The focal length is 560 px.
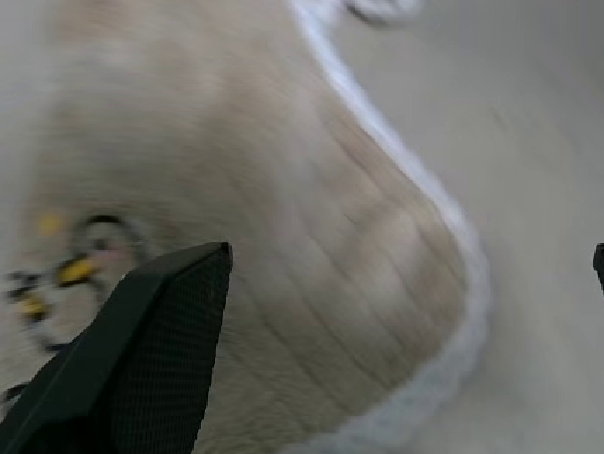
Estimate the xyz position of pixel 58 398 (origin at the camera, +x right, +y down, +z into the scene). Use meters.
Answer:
(-0.025, 0.018, 0.061)

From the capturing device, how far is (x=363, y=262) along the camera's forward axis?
151mm

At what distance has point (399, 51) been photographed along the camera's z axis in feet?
0.66

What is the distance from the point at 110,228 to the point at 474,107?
12.5cm

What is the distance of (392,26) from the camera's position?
0.20m

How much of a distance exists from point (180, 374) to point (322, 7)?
0.16m

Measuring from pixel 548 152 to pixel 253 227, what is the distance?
0.11 metres

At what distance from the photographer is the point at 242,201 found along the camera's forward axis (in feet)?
0.51

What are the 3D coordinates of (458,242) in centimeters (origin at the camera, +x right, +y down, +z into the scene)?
(4.6, 0.5, 16.2)

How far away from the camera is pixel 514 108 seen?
0.19m

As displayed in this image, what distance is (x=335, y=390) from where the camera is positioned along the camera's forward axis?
13.9cm

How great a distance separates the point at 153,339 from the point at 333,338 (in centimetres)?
7.7

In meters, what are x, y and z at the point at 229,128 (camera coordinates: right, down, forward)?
(-0.021, -0.029, 0.166)

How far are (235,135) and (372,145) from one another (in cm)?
4.3

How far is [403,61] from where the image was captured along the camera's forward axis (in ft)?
0.65

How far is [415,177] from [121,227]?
0.09 metres

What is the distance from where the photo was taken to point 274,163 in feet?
0.53

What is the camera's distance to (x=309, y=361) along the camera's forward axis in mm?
139
